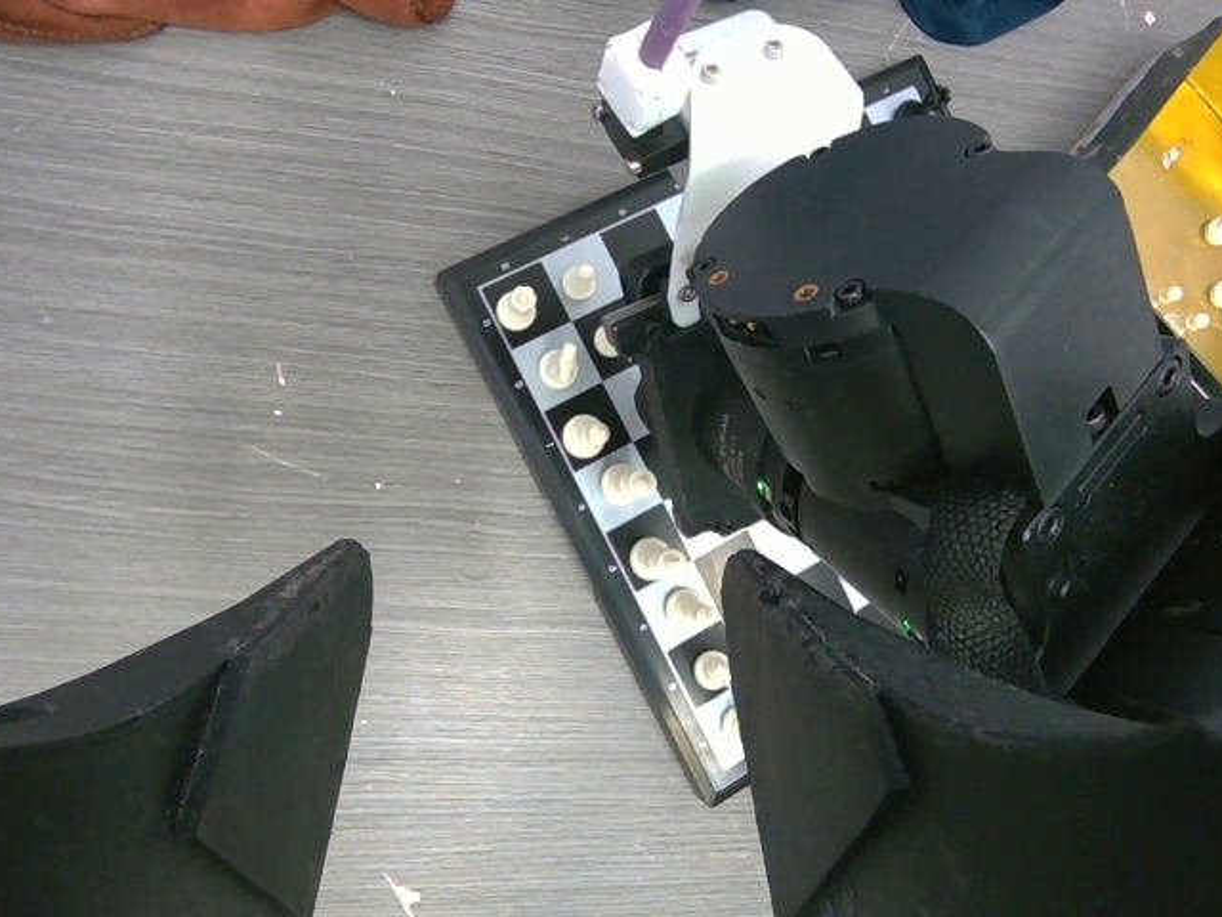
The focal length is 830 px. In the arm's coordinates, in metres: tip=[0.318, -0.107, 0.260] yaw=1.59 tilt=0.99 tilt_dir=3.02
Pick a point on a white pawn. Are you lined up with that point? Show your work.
White pawn: pixel (627, 482)
Going straight down, the gripper lands at: (439, 551)
Error right in the picture: about 0.085 m
Error up in the picture: about 0.031 m
Picture right, in the arm's axes = (cos(yaw), sin(yaw)) = (cos(1.59), sin(1.59)) = (-0.019, 1.000)
Picture up, in the arm's axes = (-sin(yaw), cos(yaw)) = (-1.000, -0.019)
Move = error right * picture right + error up * picture up = 0.085 * (-0.019, 1.000) + 0.031 * (-1.000, -0.019) = (-0.033, 0.084) m
Goal = tip + move = (0.318, -0.107) + (-0.033, 0.084) = (0.285, -0.023) m
Length of the move = sqrt((-0.033)^2 + 0.084^2) = 0.090 m
Lined up (within 0.02 m)? 0.090 >= 0.02, so no
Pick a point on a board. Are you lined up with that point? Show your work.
Board: pixel (615, 230)
Going straight down, the gripper lands at: (439, 551)
Error right in the picture: about 0.079 m
Error up in the picture: about 0.152 m
Picture right, in the arm's axes = (cos(yaw), sin(yaw)) = (cos(1.59), sin(1.59)) = (-0.019, 1.000)
Picture up, in the arm's axes = (-sin(yaw), cos(yaw)) = (-1.000, -0.019)
Move = error right * picture right + error up * picture up = 0.079 * (-0.019, 1.000) + 0.152 * (-1.000, -0.019) = (-0.154, 0.076) m
Goal = tip + move = (0.318, -0.107) + (-0.154, 0.076) = (0.164, -0.031) m
Length of the move = sqrt((-0.154)^2 + 0.076^2) = 0.172 m
Lined up (within 0.02 m)? 0.172 >= 0.02, so no
